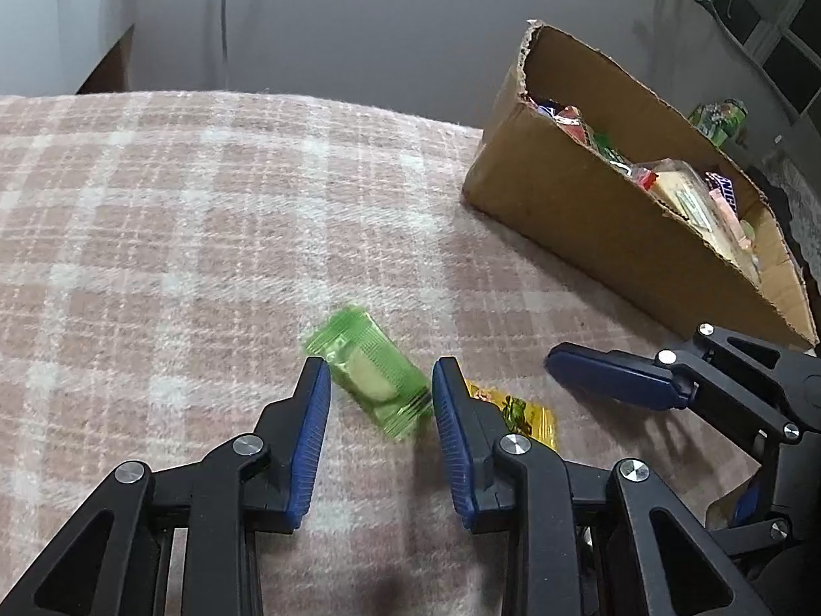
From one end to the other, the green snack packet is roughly 1.8 inches.
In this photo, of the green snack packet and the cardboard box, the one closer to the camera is the green snack packet.
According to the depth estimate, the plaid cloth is 4.9 inches from the camera.
